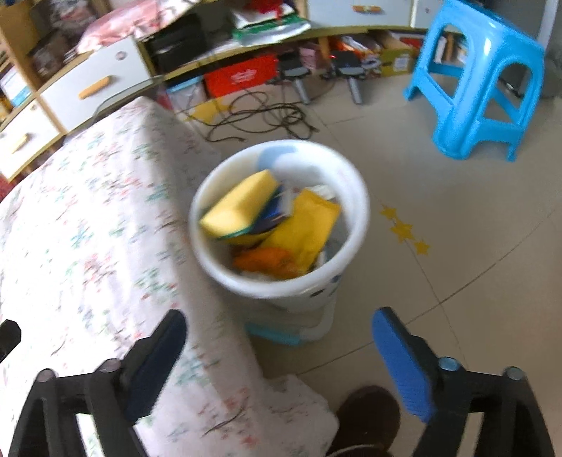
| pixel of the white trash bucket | <351, 172> |
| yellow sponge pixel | <242, 204> |
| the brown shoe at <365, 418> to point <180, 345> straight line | 39.6 centimetres |
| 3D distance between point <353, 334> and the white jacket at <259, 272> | not in view |
